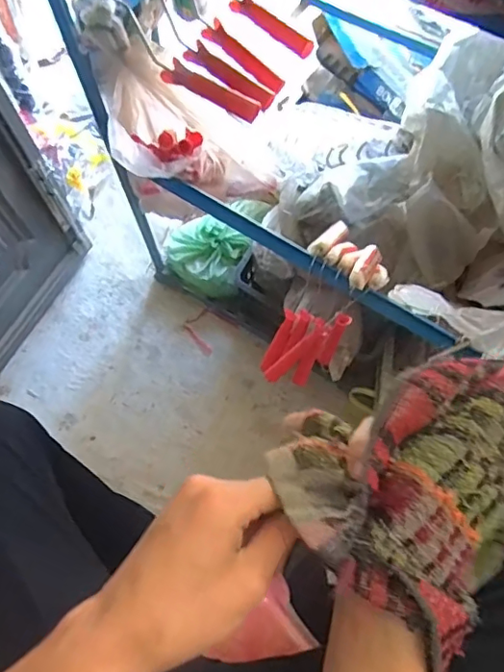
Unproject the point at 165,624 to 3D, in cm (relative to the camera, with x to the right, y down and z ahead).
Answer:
(-4.2, 14.1, 26.4)

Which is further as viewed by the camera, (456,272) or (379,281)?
(456,272)

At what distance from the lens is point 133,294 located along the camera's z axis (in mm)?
1222

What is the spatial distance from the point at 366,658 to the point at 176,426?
2.810 feet

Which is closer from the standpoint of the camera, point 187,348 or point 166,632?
point 166,632

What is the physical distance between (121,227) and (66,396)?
423 millimetres

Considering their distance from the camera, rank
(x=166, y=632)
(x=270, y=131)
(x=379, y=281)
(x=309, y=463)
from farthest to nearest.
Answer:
1. (x=270, y=131)
2. (x=379, y=281)
3. (x=309, y=463)
4. (x=166, y=632)

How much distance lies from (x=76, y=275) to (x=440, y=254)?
0.79 meters

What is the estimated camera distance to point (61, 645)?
0.28 m

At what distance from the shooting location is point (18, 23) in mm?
1426

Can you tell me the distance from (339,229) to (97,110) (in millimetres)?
397

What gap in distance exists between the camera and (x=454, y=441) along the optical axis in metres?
0.28

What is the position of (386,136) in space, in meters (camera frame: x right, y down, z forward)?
(0.228, -0.339, 0.921)

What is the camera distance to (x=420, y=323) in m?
0.71

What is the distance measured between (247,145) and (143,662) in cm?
110.0

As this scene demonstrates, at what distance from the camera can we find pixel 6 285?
1068mm

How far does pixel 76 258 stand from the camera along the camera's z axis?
120.1 centimetres

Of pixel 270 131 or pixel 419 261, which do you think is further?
pixel 270 131

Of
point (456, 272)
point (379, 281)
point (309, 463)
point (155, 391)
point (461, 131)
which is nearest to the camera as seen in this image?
point (309, 463)

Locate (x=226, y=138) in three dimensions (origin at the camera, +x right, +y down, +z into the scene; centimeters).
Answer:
(-5.7, -43.8, 119.3)

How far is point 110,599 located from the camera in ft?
0.92

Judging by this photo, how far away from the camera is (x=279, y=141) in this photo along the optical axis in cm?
124.4

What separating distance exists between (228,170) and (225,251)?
0.23 m
